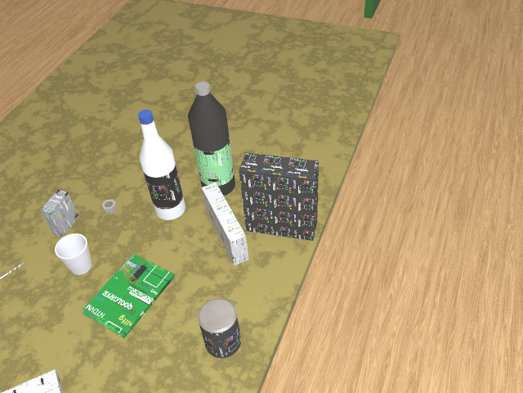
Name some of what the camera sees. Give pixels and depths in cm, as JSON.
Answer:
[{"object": "nut", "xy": [109, 204], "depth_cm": 138.4}, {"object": "book", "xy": [127, 295], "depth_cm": 119.0}]

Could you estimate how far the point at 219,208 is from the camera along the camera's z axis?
124.1 centimetres

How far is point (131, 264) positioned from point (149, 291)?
0.297ft

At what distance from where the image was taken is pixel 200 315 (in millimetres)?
1031

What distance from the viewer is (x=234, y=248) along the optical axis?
119.6 centimetres

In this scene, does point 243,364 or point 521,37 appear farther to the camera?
point 521,37

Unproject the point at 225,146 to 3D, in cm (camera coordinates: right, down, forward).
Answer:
(-8.4, -11.9, 128.7)

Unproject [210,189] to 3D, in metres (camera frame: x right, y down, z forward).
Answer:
(-0.120, -0.016, 1.283)

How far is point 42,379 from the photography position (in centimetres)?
105.2

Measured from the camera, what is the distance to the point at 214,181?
1346 millimetres

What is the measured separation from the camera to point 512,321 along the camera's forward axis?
209.3 cm

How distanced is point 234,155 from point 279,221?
0.317m

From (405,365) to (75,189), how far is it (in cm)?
132.6

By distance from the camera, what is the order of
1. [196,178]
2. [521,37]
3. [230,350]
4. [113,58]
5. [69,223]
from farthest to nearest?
[521,37]
[113,58]
[196,178]
[69,223]
[230,350]

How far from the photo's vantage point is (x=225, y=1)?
3.931 metres

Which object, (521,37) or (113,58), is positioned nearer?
(113,58)

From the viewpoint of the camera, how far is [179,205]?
1.330 meters

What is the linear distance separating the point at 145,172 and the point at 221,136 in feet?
0.628
